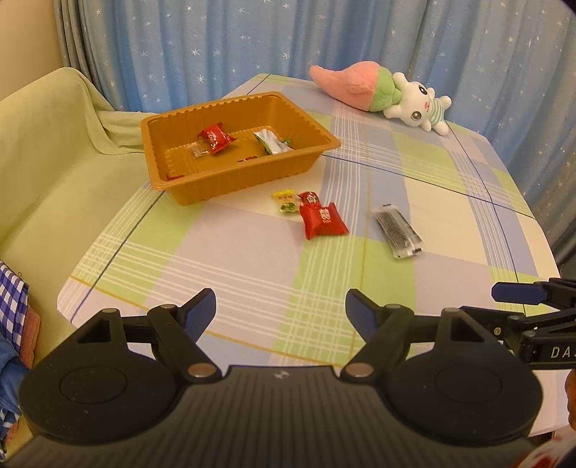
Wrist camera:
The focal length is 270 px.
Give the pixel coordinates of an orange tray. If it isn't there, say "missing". x=248, y=173
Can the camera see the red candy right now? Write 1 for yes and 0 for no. 1
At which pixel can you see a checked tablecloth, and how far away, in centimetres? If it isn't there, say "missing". x=252, y=274, 29.9 cm
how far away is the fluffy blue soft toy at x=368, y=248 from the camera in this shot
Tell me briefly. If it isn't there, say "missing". missing
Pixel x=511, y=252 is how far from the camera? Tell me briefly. Depth: 34.8 cm.
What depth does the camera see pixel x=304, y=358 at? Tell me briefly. I'd say 24.0 cm.
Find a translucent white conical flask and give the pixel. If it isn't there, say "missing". missing
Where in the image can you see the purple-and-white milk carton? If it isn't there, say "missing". missing
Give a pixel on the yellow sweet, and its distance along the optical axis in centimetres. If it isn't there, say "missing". x=286, y=202, 36.2 cm
